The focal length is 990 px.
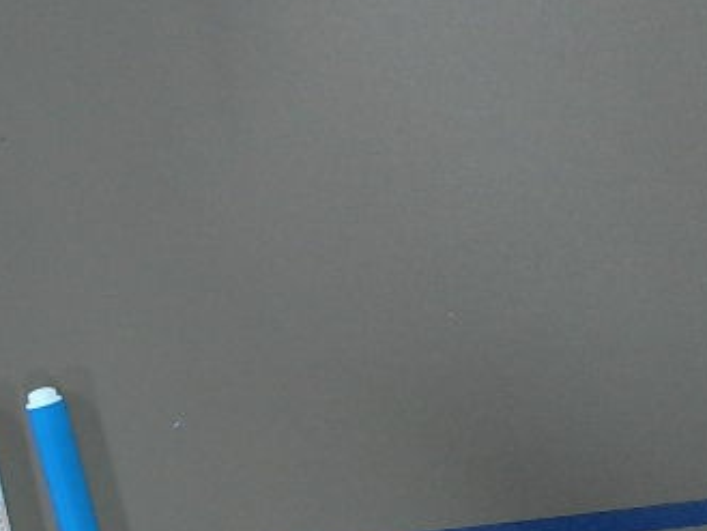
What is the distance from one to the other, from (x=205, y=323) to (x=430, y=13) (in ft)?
0.50

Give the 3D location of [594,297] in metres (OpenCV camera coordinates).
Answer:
(0.092, 0.012, 0.392)

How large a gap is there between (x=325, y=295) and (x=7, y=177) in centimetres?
14.0

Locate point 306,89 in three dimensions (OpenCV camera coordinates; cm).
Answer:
(-1.9, -7.0, 39.1)

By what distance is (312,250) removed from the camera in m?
0.40

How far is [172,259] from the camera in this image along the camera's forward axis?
15.62 inches

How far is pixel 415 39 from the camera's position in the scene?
0.39 meters

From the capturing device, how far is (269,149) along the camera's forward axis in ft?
1.29

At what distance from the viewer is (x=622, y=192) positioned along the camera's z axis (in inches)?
15.34

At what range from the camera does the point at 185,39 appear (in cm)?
39.1

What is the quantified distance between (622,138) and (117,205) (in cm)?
19.9

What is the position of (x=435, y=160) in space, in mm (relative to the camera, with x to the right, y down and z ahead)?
(31, -41, 391)

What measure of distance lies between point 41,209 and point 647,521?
0.27m

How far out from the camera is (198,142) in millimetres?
394

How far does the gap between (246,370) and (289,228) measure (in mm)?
60

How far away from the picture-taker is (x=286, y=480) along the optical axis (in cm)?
40.1

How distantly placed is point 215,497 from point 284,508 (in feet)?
0.09

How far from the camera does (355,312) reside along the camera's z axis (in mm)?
396
